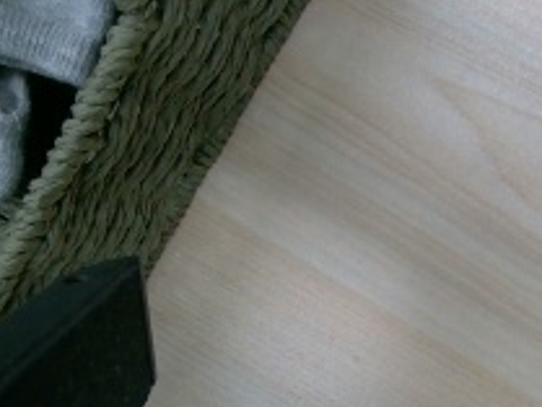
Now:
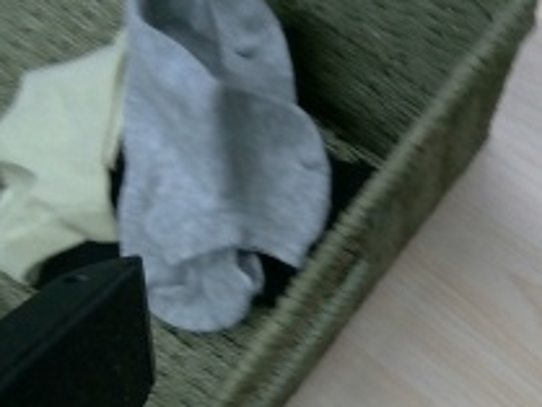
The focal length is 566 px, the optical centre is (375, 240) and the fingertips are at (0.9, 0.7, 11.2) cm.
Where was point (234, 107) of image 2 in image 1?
out of view
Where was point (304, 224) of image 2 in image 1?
[81, 13]
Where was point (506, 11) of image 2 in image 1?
out of view
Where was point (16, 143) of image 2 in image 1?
out of view
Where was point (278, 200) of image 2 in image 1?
out of view
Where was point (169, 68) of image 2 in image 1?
out of view
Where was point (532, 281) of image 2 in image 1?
[466, 86]
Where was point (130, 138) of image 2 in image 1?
out of view
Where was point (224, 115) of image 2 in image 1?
out of view
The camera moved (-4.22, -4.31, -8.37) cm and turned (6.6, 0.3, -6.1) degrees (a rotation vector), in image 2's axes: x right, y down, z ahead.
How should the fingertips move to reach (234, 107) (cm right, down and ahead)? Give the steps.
In image 1: out of view, so can't triangulate
Estimated depth ~ 22.5 cm
Right of the camera = (x - centre x) * depth / focal length = (234 - 375) * 22.5 / 566 = -5.6 cm
Down from the camera = (y - centre y) * depth / focal length = (107 - 240) * 22.5 / 566 = -5.3 cm
Offset = (right, down, depth) - fingertips = (-5.6, -5.3, 22.5) - (0.9, 0.7, 11.2) = (-6.5, -6.0, 11.3) cm
Between the fingers? no
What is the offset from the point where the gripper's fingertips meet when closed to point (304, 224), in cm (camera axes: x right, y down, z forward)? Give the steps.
In image 1: (81, 13)
Lens distortion: small
Without the rotation = (81, 13) rotated by (-6.6, -0.3, 6.1) degrees = (111, 57)
Shift in x = 111 - 304 = -193 px
Pixels from centre = 111 - 375 = -264 px
Depth = (focal length * move right - pixels from centre * move ahead) / shift = (566 * (-4.22) - (-264) * (-8.37)) / (-193) = (-2388.52 - 2209.68) / (-193) = -4598.2 / (-193) = 23.8 cm
Right of the camera = (x - centre x) * depth / focal length = (304 - 375) * 23.8 / 566 = -3.0 cm
Down from the camera = (y - centre y) * depth / focal length = (224 - 240) * 23.8 / 566 = -0.7 cm
Offset = (right, down, depth) - fingertips = (-3.0, -0.7, 23.8) - (0.9, 0.7, 11.2) = (-3.9, -1.4, 12.6) cm
Between the fingers? no
